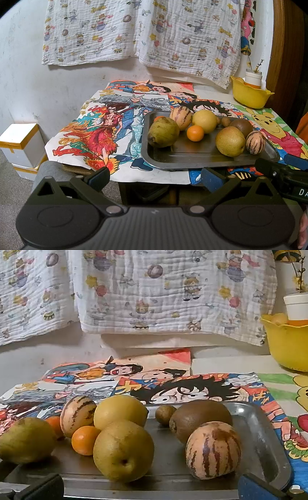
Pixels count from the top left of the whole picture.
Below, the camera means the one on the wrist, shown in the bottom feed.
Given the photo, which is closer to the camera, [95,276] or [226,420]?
[226,420]

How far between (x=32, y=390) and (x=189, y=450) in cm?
42.3

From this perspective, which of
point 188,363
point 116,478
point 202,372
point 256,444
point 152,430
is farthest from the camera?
point 188,363

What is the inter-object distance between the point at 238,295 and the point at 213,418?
0.408 m

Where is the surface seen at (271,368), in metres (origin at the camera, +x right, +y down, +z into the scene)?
(0.243, -0.019, 0.531)

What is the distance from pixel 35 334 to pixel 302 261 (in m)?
0.708

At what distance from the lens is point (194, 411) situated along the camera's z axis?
0.266 m

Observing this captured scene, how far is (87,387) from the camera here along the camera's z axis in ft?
1.751

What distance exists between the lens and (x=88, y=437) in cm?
27.6

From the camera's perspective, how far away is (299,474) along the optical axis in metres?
0.184

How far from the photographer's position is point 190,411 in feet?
0.879

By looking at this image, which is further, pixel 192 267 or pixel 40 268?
pixel 40 268

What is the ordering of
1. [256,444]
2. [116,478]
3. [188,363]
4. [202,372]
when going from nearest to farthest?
[116,478]
[256,444]
[202,372]
[188,363]

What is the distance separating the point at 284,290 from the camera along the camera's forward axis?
1.868ft

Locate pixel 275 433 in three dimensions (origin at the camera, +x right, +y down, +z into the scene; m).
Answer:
(0.130, 0.060, 0.264)

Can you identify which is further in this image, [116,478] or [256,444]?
[256,444]

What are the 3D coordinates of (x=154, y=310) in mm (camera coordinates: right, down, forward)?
(1, -151, 620)

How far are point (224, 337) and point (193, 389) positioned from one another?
0.234m

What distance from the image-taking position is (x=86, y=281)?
0.581 meters

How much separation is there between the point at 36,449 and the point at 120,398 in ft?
0.367

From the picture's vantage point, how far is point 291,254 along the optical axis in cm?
54.3

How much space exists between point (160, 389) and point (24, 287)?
497mm

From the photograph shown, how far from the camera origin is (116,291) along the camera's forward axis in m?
0.608
